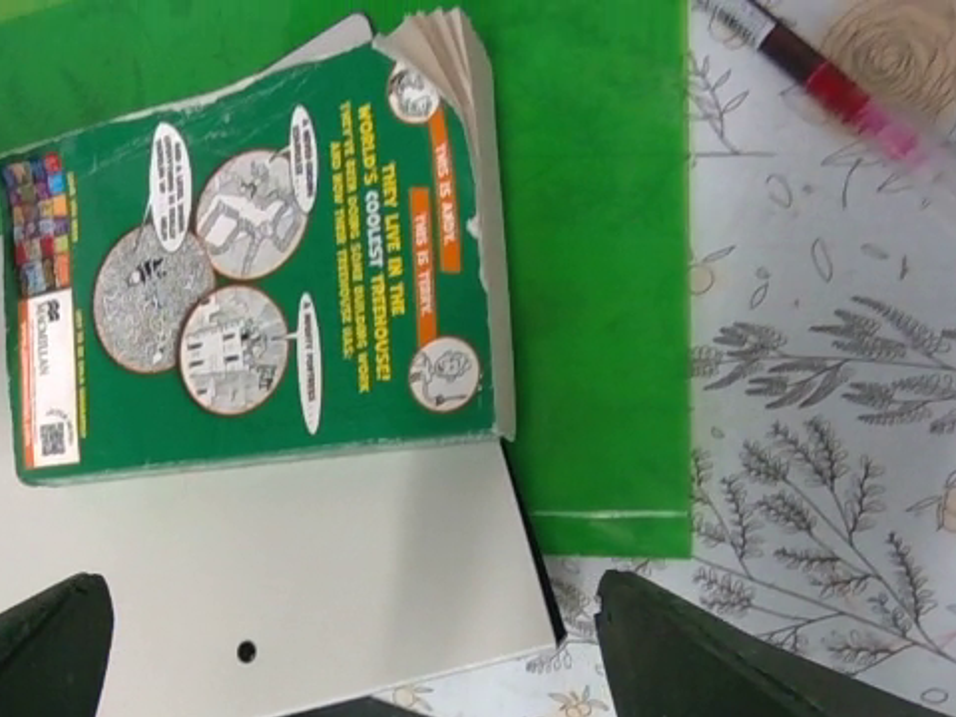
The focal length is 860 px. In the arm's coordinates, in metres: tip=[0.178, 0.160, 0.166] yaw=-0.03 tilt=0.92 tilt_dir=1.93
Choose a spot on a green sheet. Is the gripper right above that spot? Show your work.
Green sheet: at (76, 60)
Where the gripper would land: (569, 522)
Gap right in the image ≈ -0.214 m
Gap up in the image ≈ 0.196 m
Image right, in the arm's axes = (cos(yaw), sin(yaw)) = (cos(-0.03), sin(-0.03)) = (1.000, -0.030)
Image up, in the arm's axes = (-sin(yaw), cos(yaw)) = (0.030, 1.000)
Move = gap right · image right + gap up · image up = -0.214 · (1.000, -0.030) + 0.196 · (0.030, 1.000) = (-0.208, 0.202) m
Goal = tip + move = (0.178, 0.160) + (-0.208, 0.202) = (-0.030, 0.362) m
Length of the move = √((-0.208)² + 0.202²) = 0.290 m
Lined up (within 0.02 m)? 0.290 ≥ 0.02, so no
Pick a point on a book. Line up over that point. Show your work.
Book: at (257, 267)
Where the gripper would land: (569, 522)
Gap right in the image ≈ -0.099 m
Gap up in the image ≈ 0.087 m
Image right, in the arm's axes = (cos(yaw), sin(yaw)) = (cos(-0.03), sin(-0.03)) = (1.000, -0.030)
Image up, in the arm's axes = (-sin(yaw), cos(yaw)) = (0.030, 1.000)
Move = gap right · image right + gap up · image up = -0.099 · (1.000, -0.030) + 0.087 · (0.030, 1.000) = (-0.096, 0.090) m
Goal = tip + move = (0.178, 0.160) + (-0.096, 0.090) = (0.082, 0.250) m
Length of the move = √((-0.096)² + 0.090²) = 0.132 m
Lined up before moving (within 0.02 m)? 0.132 ≥ 0.02, so no
